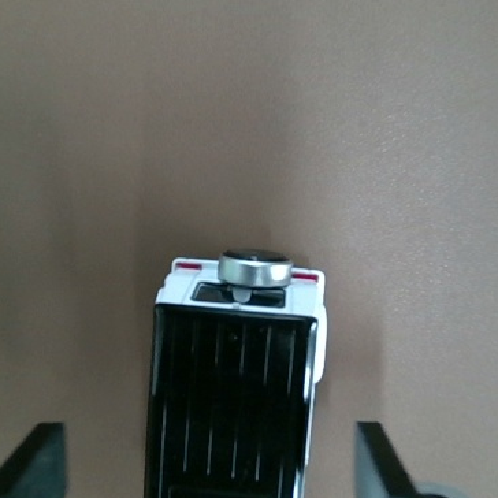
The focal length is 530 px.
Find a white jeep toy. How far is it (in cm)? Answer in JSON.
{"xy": [231, 430], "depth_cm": 13.4}
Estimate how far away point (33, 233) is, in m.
0.18
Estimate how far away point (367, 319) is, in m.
0.18
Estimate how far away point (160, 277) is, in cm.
18.1
